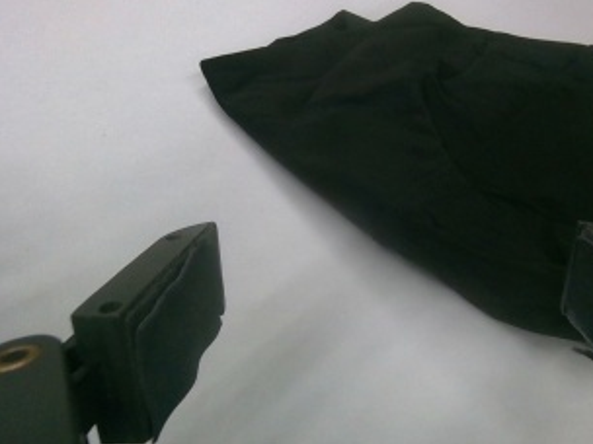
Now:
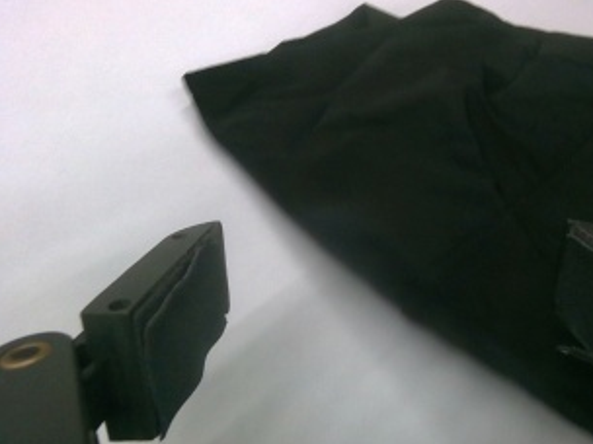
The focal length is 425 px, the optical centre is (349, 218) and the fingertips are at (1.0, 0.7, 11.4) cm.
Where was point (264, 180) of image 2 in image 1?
[265, 144]
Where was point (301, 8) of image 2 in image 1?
[291, 13]
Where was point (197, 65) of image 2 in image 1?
[209, 55]
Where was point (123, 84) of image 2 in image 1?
[147, 69]
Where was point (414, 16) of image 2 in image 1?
[385, 19]
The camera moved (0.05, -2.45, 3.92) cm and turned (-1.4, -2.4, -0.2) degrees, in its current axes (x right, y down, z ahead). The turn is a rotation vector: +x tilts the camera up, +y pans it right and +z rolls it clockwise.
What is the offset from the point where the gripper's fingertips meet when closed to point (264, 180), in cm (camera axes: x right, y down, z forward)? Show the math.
Same point in image 1: (265, 144)
Lens distortion: small
With the camera's turn undone = (265, 144) rotated by (1.4, 2.4, 0.2) degrees = (283, 134)
Shift in y = 134 - 180 = -46 px
Pixels from centre = 134 - 218 = -84 px
Depth = (focal length * move down - pixels from centre * move ahead) / shift = (425 * (-2.45) - (-84) * 3.92) / (-46) = (-1041.25 - (-329.28)) / (-46) = -711.97 / (-46) = 15.5 cm
Right of the camera = (x - centre x) * depth / focal length = (264 - 349) * 15.5 / 425 = -3.1 cm
Down from the camera = (y - centre y) * depth / focal length = (180 - 218) * 15.5 / 425 = -1.4 cm
Offset = (right, down, depth) - fingertips = (-3.1, -1.4, 15.5) - (1.0, 0.7, 11.4) = (-4.1, -2.1, 4.1) cm
Between the fingers? no
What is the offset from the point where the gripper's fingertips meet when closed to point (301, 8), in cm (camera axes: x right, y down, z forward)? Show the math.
Same point in image 1: (291, 13)
Lens distortion: small
With the camera's turn undone = (291, 13) rotated by (1.4, 2.4, 0.2) degrees = (309, 1)
Shift in x = 309 - 301 = 8 px, too small to triangulate
Depth ~ 21.0 cm
Right of the camera = (x - centre x) * depth / focal length = (301 - 349) * 21.0 / 425 = -2.4 cm
Down from the camera = (y - centre y) * depth / focal length = (8 - 218) * 21.0 / 425 = -10.4 cm
Offset = (right, down, depth) - fingertips = (-2.4, -10.4, 21.0) - (1.0, 0.7, 11.4) = (-3.4, -11.1, 9.6) cm
Between the fingers? no
